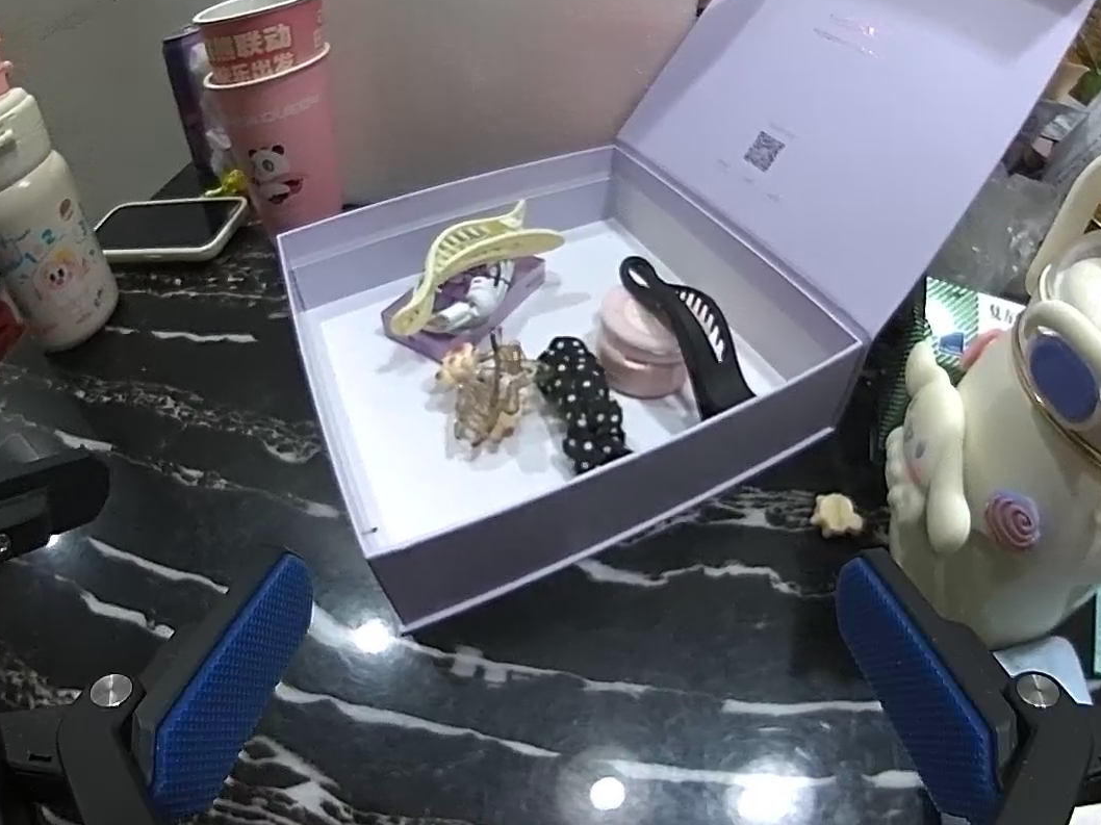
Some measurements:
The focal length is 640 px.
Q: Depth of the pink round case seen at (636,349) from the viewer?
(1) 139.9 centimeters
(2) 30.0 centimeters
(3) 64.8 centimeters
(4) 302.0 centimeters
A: 2
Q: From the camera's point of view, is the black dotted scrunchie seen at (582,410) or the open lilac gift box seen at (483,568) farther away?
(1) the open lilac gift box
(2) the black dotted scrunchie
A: 2
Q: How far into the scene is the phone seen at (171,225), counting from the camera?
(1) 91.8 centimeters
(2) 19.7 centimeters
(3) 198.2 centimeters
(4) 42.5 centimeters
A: 4
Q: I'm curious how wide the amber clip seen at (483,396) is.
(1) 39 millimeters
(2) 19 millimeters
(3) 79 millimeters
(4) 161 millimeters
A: 1
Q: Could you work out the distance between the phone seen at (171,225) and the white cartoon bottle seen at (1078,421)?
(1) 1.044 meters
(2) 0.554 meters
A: 2
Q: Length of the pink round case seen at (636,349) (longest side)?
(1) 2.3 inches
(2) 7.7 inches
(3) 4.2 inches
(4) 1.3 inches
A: 1
